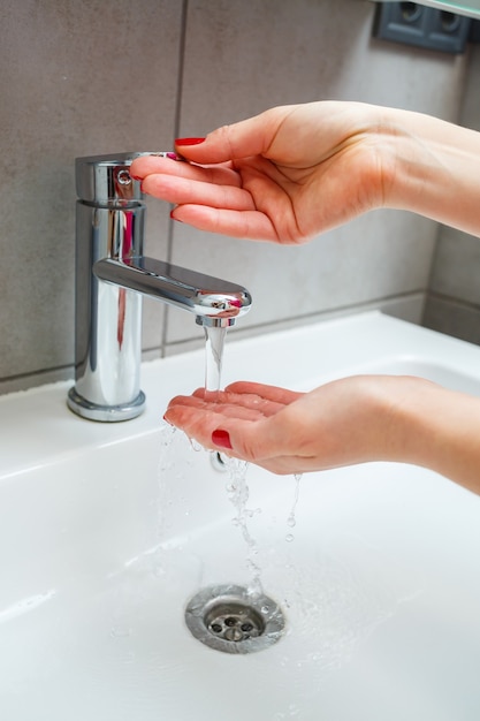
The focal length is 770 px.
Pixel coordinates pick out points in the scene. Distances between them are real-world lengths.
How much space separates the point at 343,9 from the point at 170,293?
41 cm

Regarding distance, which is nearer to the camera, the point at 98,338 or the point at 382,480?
the point at 98,338

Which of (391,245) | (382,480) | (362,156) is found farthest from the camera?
(391,245)

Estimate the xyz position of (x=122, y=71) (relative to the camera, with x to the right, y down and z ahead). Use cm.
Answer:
(-9, -22, 59)

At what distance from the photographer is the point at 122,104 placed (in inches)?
23.6

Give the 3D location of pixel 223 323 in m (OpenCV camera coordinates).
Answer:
(-0.01, -0.02, 0.48)

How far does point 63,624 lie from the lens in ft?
1.68

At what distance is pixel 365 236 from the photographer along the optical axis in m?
0.88

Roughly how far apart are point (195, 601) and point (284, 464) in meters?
0.15

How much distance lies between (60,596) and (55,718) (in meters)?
0.11

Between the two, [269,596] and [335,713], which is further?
[269,596]

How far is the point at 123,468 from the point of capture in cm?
58

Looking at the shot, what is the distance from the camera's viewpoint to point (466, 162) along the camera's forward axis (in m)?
0.55

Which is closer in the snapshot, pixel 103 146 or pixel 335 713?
pixel 335 713

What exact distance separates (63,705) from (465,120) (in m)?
0.78

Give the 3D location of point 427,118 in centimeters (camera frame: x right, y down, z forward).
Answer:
(14, -18, 57)

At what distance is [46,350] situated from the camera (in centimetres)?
62

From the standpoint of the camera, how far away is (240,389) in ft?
1.82

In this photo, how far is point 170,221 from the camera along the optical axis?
678 millimetres

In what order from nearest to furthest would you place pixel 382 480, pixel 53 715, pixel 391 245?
1. pixel 53 715
2. pixel 382 480
3. pixel 391 245

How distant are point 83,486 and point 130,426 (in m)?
0.06

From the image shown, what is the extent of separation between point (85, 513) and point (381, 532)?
0.81ft

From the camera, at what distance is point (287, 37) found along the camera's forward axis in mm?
700
